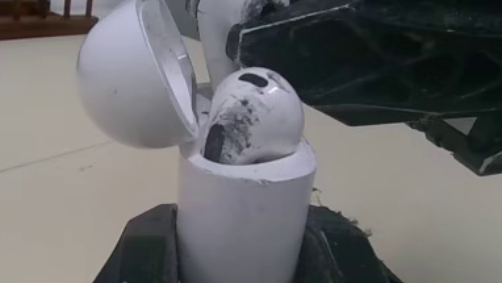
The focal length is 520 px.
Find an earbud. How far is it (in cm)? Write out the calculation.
Location: (256, 119)
Edge pixels: (211, 110), (302, 127)
Apparent size = sqrt((302 - 211)**2 + (127 - 110)**2) = 93 px
Real size ~ 1.3 cm
Distance = focal length * real size / apparent size = 520 * 1.3 / 93 = 7.3 cm
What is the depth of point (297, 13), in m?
0.084
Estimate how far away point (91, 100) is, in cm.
7.5
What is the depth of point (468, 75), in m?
0.097
